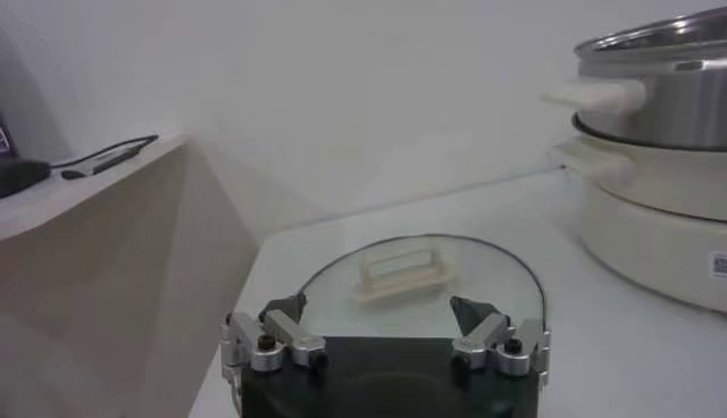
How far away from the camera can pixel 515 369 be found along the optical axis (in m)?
0.137

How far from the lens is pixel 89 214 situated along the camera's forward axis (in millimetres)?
646

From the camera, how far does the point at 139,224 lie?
659 mm

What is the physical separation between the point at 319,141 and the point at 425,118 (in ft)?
0.578

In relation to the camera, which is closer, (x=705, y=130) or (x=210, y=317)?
(x=705, y=130)

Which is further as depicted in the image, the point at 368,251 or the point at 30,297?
the point at 30,297

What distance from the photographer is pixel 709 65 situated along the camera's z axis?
0.242m

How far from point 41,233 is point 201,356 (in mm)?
370

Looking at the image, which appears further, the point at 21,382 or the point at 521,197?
the point at 21,382

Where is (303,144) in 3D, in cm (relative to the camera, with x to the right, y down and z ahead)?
(-10.1, -10.8, 61.7)

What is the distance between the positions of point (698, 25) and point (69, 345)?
112.5 cm

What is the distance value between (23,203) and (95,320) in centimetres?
49.6

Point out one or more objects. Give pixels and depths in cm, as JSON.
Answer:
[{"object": "cover", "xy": [420, 273], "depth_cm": 39.8}]

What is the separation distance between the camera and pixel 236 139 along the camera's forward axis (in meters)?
0.609

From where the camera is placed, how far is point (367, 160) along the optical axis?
0.631 m

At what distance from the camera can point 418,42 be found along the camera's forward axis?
559mm

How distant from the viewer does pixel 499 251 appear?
46.3cm

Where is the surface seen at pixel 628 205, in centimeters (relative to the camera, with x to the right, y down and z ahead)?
(23.8, -0.5, 33.4)
